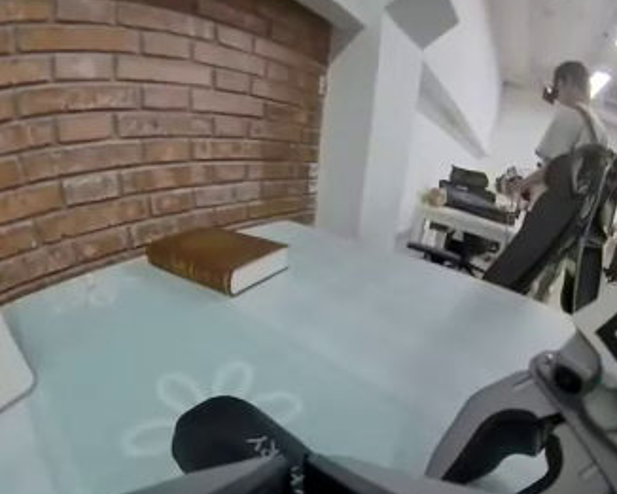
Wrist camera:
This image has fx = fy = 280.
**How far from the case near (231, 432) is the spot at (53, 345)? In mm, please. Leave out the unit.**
292

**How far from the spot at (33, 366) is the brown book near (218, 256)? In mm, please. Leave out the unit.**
299

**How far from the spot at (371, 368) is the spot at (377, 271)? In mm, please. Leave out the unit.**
295

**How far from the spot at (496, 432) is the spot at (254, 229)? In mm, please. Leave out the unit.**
712

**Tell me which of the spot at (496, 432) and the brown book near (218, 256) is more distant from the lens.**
brown book near (218, 256)

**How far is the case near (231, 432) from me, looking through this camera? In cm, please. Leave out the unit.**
14.2

